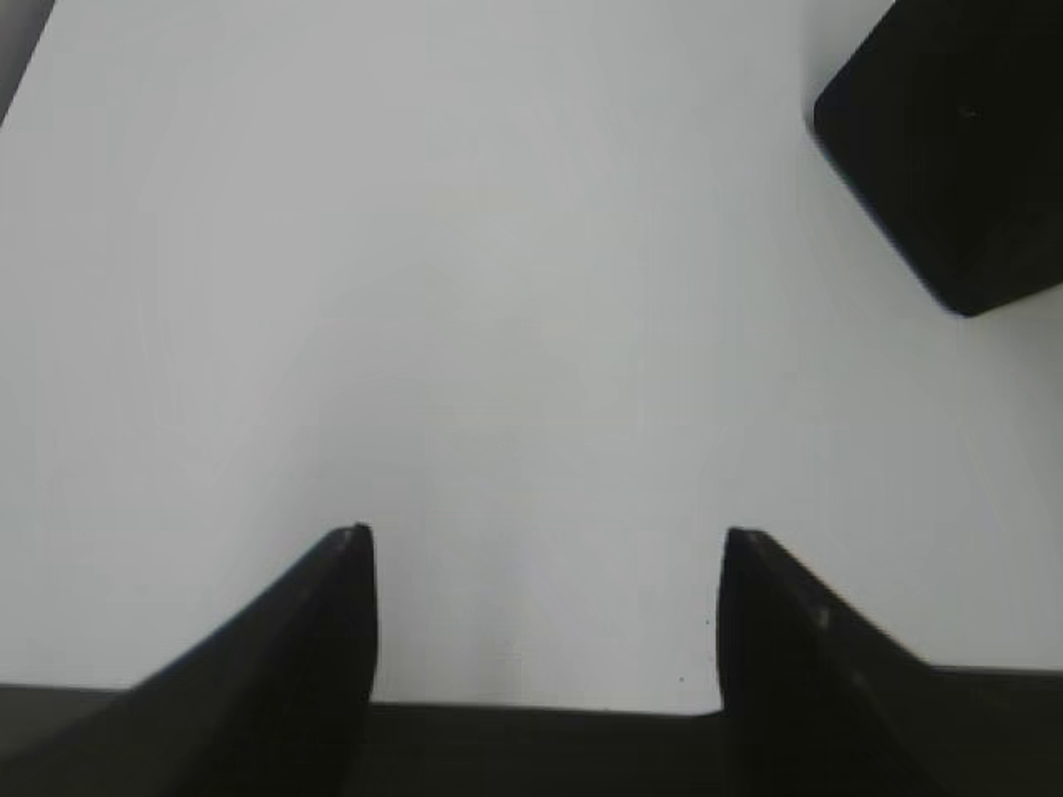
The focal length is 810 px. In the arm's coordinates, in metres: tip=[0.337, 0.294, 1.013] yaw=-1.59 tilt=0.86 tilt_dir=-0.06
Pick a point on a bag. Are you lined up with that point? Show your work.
Bag: pixel (955, 150)
Where the gripper would land if lowered vertically: (510, 724)
Error right in the image ≈ 0.200 m
Error up in the image ≈ 0.244 m
Image right, in the arm's axes = (cos(yaw), sin(yaw)) = (cos(-1.59), sin(-1.59)) = (-0.019, -1.000)
Image up, in the arm's axes = (-sin(yaw), cos(yaw)) = (1.000, -0.019)
Move = error right × image right + error up × image up = 0.200 × (-0.019, -1.000) + 0.244 × (1.000, -0.019) = (0.240, -0.205) m
New position = tip + move = (0.337, 0.294) + (0.240, -0.205) = (0.577, 0.089) m
Length of the move = √(0.240² + (-0.205)²) = 0.316 m
Lined up (within 0.02 m)? 0.316 ≥ 0.02, so no
